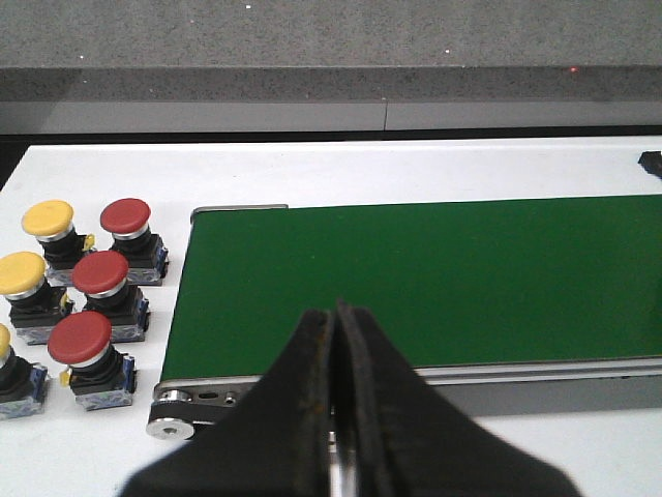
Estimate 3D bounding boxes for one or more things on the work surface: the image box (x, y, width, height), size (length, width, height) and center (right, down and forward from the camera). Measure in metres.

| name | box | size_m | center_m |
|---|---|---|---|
| black plastic part | [69, 346, 56, 50] | [0.036, 0.016, 0.049] | [-0.159, 0.094, 0.362] |

